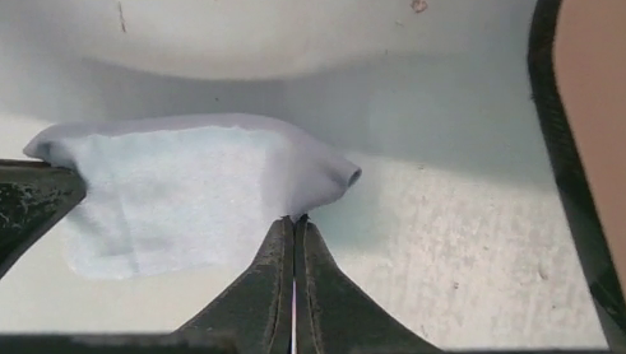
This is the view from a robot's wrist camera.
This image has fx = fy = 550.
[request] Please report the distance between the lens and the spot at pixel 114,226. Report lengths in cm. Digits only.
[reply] 20.1
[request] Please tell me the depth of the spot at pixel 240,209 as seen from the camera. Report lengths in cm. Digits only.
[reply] 17.9
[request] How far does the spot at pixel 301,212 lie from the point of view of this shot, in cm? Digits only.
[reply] 15.0
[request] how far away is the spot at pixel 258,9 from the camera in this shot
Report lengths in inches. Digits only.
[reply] 6.7
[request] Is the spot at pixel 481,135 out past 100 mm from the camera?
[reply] Yep.
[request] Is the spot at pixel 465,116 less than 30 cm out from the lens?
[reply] Yep.
